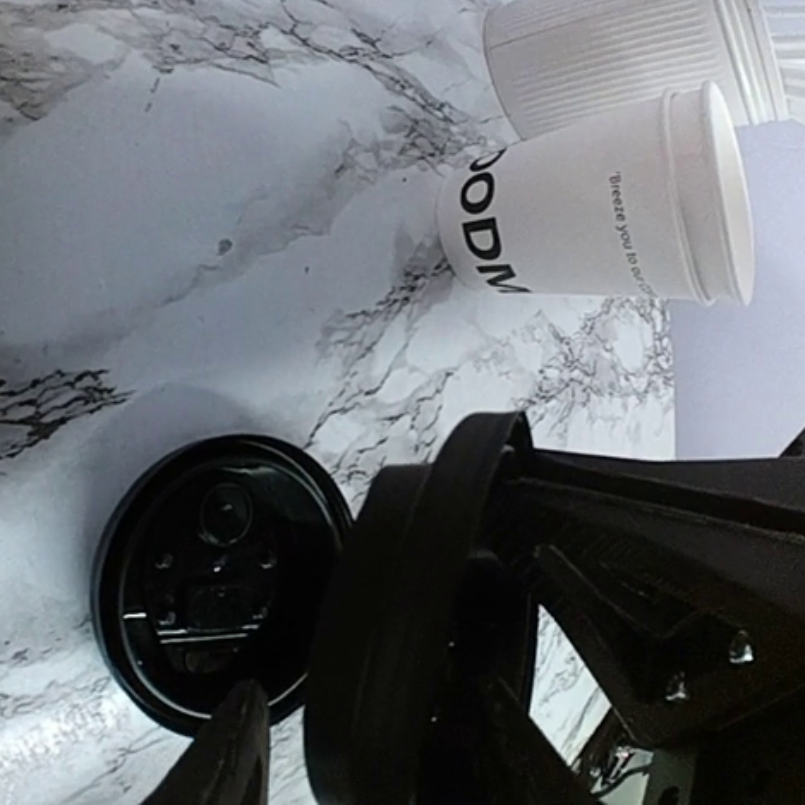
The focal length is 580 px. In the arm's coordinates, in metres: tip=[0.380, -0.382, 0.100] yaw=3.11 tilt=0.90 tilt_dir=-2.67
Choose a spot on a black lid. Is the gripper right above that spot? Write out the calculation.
Black lid: pixel (218, 551)
Going straight down, the gripper lands at: (151, 589)
Error right in the image ≈ 0.025 m
Error up in the image ≈ 0.007 m
Image right, in the arm's axes = (cos(yaw), sin(yaw)) = (cos(3.11), sin(3.11)) = (-1.000, 0.032)
Image up, in the arm's axes = (-sin(yaw), cos(yaw)) = (-0.032, -1.000)
Move = error right × image right + error up × image up = 0.025 × (-1.000, 0.032) + 0.007 × (-0.032, -1.000) = (-0.025, -0.006) m
New position = tip + move = (0.380, -0.382) + (-0.025, -0.006) = (0.355, -0.388) m
Distance to move = √((-0.025)² + (-0.006)²) = 0.026 m
Lined up (within 0.02 m)? 0.026 ≥ 0.02, so no
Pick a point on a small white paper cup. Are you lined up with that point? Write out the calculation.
Small white paper cup: pixel (625, 203)
Going straight down, the gripper lands at: (151, 589)
Error right in the image ≈ 0.130 m
Error up in the image ≈ 0.118 m
Image right, in the arm's axes = (cos(yaw), sin(yaw)) = (cos(3.11), sin(3.11)) = (-1.000, 0.032)
Image up, in the arm's axes = (-sin(yaw), cos(yaw)) = (-0.032, -1.000)
Move = error right × image right + error up × image up = 0.130 × (-1.000, 0.032) + 0.118 × (-0.032, -1.000) = (-0.134, -0.114) m
New position = tip + move = (0.380, -0.382) + (-0.134, -0.114) = (0.246, -0.496) m
Distance to move = √((-0.134)² + (-0.114)²) = 0.176 m
Lined up (within 0.02 m)? 0.176 ≥ 0.02, so no
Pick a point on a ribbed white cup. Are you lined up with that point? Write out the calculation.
Ribbed white cup: pixel (581, 48)
Going straight down, the gripper lands at: (151, 589)
Error right in the image ≈ 0.200 m
Error up in the image ≈ 0.228 m
Image right, in the arm's axes = (cos(yaw), sin(yaw)) = (cos(3.11), sin(3.11)) = (-1.000, 0.032)
Image up, in the arm's axes = (-sin(yaw), cos(yaw)) = (-0.032, -1.000)
Move = error right × image right + error up × image up = 0.200 × (-1.000, 0.032) + 0.228 × (-0.032, -1.000) = (-0.207, -0.222) m
New position = tip + move = (0.380, -0.382) + (-0.207, -0.222) = (0.173, -0.604) m
Distance to move = √((-0.207)² + (-0.222)²) = 0.304 m
Lined up (within 0.02 m)? 0.304 ≥ 0.02, so no
